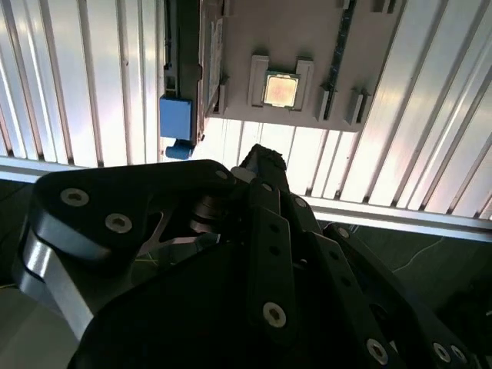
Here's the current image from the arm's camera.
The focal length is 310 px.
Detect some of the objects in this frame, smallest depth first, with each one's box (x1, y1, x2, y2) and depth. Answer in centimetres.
1. blue plastic block: [159, 96, 192, 141]; 19.8 cm
2. square CPU chip: [263, 71, 299, 108]; 32.5 cm

